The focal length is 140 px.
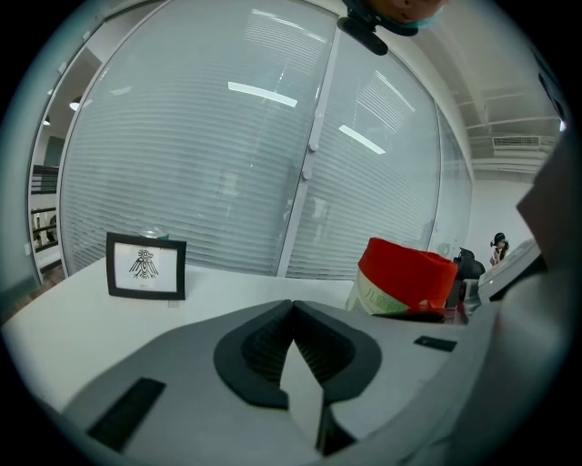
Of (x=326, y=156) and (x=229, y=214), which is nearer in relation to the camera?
(x=229, y=214)

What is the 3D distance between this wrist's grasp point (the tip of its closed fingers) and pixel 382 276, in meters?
0.147

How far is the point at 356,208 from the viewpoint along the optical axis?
1.620 ft

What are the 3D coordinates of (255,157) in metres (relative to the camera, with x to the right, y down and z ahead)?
(-0.104, -0.213, 0.363)

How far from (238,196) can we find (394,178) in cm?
66.8

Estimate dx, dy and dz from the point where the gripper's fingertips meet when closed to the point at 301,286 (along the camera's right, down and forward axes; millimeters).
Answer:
(22, 106, 267)

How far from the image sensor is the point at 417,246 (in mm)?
698

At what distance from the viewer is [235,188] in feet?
1.196

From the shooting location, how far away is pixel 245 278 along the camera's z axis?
1.141 feet

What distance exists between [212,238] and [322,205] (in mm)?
363

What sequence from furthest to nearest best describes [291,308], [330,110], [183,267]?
[330,110] > [183,267] > [291,308]

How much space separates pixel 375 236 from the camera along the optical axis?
1.812 ft

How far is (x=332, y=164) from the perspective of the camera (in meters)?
0.432

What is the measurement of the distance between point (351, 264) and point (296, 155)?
46.9 centimetres

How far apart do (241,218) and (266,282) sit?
0.641ft

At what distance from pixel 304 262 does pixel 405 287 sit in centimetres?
34.4

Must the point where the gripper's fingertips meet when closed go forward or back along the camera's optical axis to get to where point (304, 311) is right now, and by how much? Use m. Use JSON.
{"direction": "back", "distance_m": 0.022}

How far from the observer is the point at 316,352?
0.072 metres

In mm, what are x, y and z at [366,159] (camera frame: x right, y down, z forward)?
(297, -283, 467)

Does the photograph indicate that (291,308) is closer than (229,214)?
Yes

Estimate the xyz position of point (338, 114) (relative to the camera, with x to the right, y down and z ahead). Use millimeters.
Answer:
(177, -433, 400)

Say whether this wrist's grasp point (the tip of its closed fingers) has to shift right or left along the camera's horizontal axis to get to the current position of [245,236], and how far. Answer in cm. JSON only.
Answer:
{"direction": "left", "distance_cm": 14.3}

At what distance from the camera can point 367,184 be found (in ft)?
1.606

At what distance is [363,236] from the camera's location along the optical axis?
1.740 feet

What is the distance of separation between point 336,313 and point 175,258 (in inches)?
10.12

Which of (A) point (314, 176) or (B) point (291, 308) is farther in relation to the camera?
(A) point (314, 176)

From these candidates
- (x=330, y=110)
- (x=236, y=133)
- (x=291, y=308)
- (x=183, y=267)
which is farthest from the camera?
(x=330, y=110)
